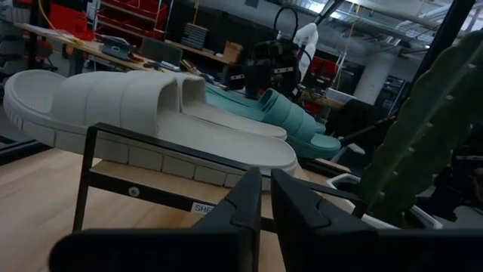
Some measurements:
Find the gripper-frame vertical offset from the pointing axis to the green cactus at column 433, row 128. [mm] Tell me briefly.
Move 23 millimeters down.
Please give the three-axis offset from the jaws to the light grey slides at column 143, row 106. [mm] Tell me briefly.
I'd say 81 millimeters left, 18 millimeters up and 73 millimeters forward.
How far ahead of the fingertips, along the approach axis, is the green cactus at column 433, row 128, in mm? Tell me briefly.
150 millimeters ahead.
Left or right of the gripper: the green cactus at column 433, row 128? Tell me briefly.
Looks like right.
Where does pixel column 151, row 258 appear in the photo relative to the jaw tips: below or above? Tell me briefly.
In the photo, pixel column 151, row 258 is below the jaw tips.
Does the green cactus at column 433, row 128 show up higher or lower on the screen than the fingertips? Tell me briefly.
In the image, the green cactus at column 433, row 128 appears higher than the fingertips.
